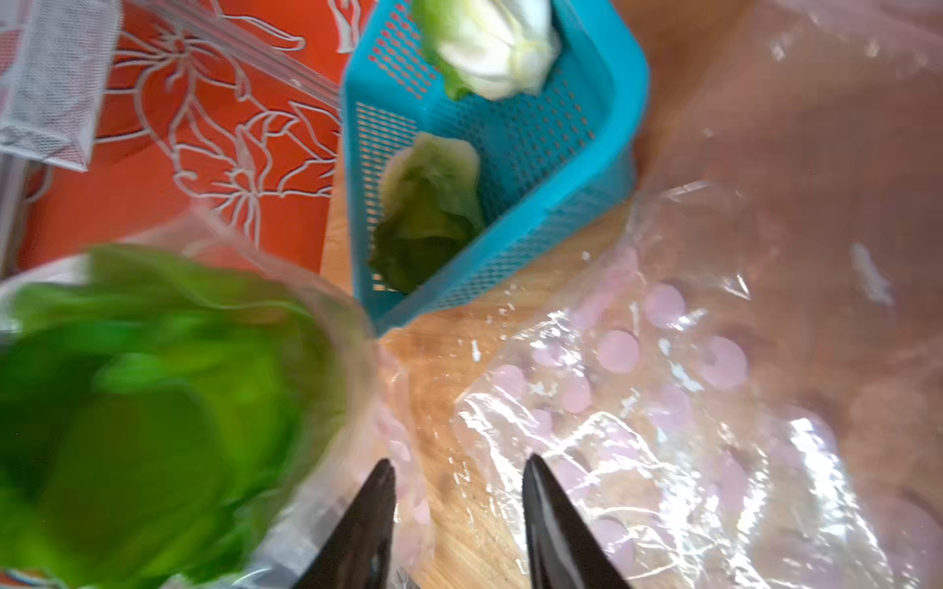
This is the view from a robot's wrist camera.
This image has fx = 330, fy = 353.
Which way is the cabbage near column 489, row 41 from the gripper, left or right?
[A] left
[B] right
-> B
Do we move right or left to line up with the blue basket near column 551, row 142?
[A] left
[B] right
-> B
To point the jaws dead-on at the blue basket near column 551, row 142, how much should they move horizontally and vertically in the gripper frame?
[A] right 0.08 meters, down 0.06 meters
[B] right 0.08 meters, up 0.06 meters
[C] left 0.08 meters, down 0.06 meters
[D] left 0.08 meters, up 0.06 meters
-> B
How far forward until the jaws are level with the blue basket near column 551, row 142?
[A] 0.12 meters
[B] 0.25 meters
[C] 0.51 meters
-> B
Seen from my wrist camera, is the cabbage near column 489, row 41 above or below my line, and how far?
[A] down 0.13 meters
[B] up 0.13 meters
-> B
